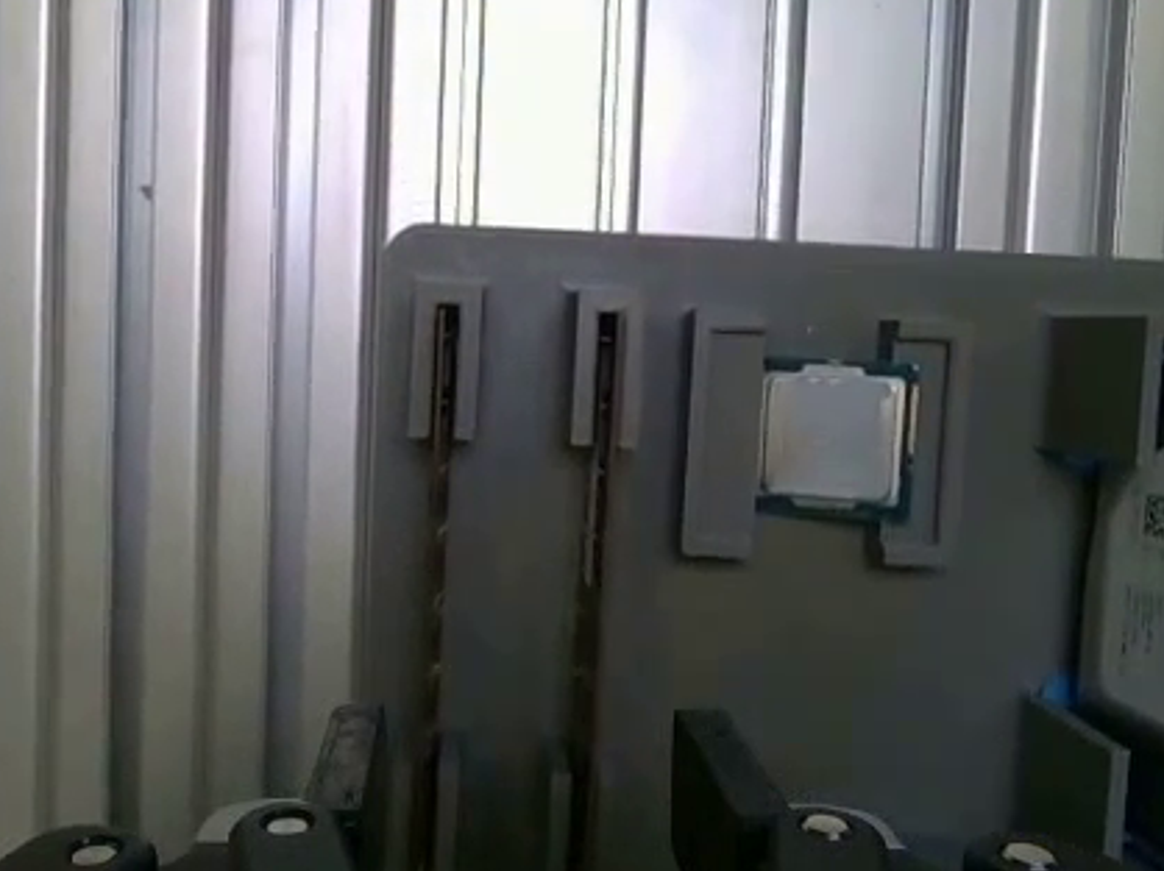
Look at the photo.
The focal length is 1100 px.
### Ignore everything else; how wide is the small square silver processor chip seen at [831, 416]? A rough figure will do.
Approximately 3 centimetres.

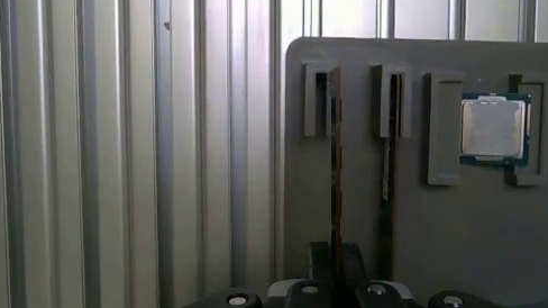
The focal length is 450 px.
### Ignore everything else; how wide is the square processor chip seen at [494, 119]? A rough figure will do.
Approximately 3 centimetres.

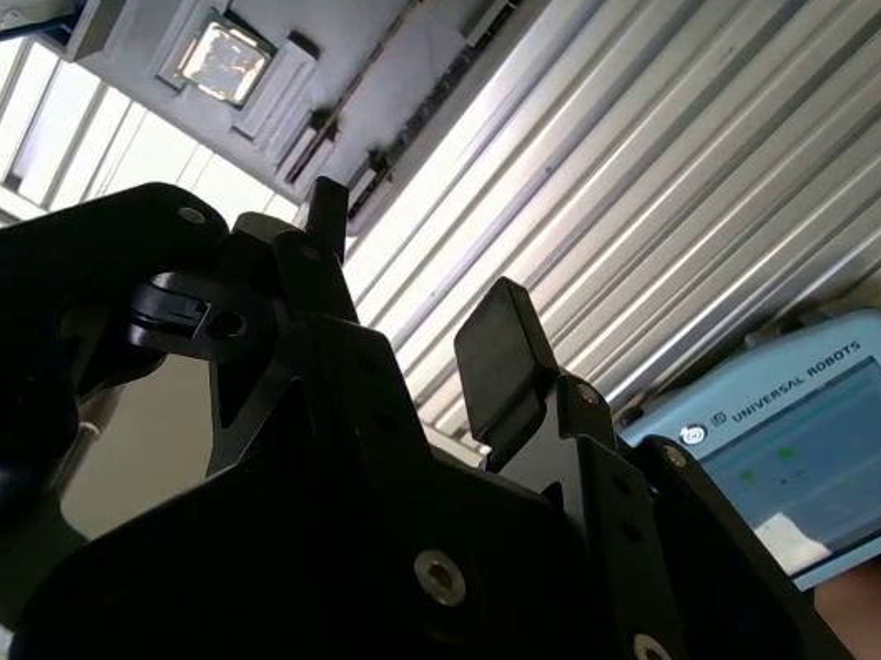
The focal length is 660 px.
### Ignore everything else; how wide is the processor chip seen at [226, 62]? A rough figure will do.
Approximately 3 centimetres.

